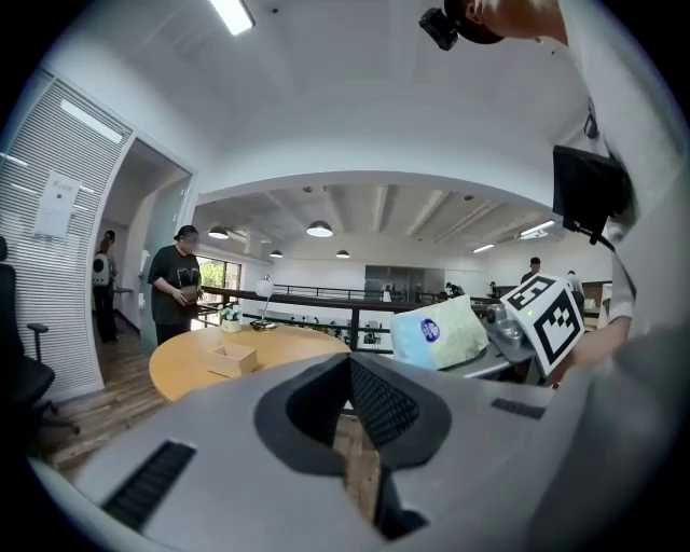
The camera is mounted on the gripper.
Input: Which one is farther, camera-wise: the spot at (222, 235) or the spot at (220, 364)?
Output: the spot at (222, 235)
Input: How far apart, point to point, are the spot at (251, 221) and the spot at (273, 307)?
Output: 3.04 metres
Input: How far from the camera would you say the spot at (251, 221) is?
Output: 4.69 metres
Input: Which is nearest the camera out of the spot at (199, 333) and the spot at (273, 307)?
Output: the spot at (199, 333)
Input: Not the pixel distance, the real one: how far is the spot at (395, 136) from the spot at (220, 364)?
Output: 1.91 metres
